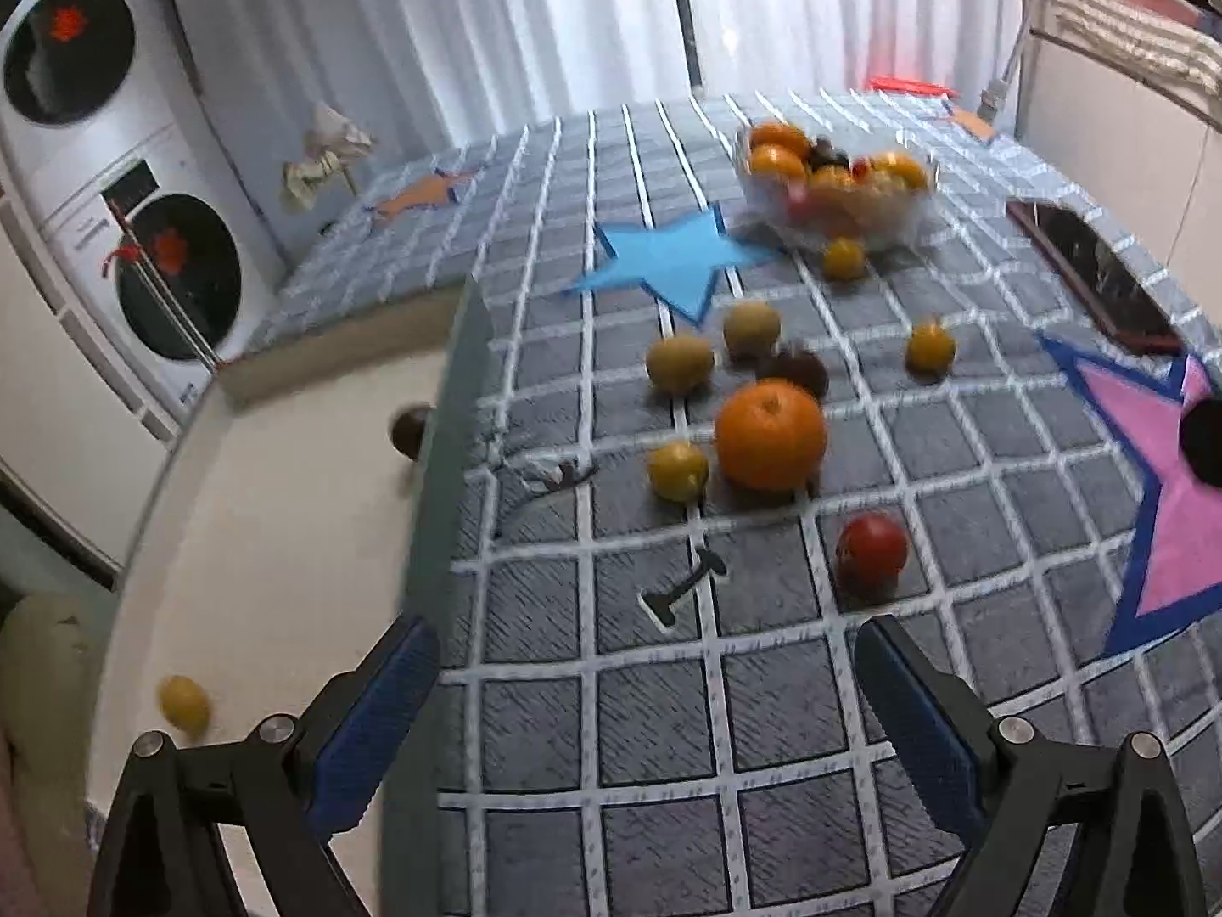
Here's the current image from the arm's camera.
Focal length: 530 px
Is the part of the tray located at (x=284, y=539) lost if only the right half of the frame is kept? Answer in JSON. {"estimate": "yes"}
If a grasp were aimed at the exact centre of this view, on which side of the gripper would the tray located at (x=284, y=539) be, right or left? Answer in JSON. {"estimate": "left"}
